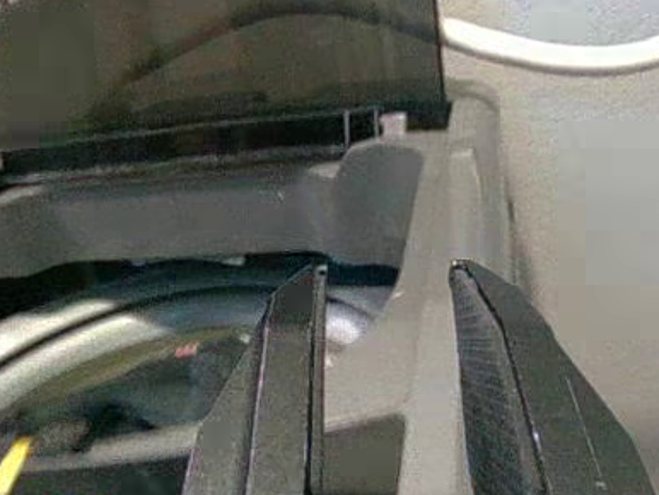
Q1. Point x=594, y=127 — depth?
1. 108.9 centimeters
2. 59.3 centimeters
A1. 2

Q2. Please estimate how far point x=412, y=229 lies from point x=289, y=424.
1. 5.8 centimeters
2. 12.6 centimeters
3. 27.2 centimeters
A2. 3

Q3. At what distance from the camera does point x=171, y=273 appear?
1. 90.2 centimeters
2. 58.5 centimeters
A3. 2

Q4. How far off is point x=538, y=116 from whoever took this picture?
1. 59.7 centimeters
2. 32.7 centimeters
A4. 1

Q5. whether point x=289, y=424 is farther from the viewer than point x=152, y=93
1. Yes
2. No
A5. 2

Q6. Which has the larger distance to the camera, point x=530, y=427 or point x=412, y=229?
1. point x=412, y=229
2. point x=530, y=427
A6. 1

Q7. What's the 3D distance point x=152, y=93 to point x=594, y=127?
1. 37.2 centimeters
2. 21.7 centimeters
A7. 1

